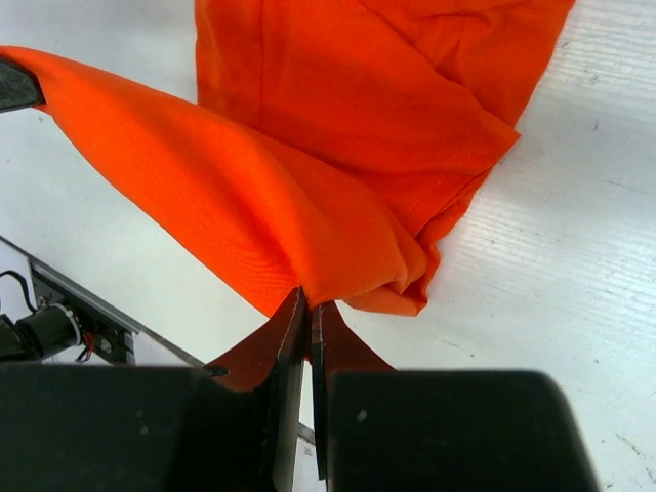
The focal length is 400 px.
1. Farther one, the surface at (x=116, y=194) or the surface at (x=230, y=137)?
the surface at (x=116, y=194)
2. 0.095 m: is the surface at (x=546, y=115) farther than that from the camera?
yep
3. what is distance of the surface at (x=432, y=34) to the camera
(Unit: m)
0.211 m
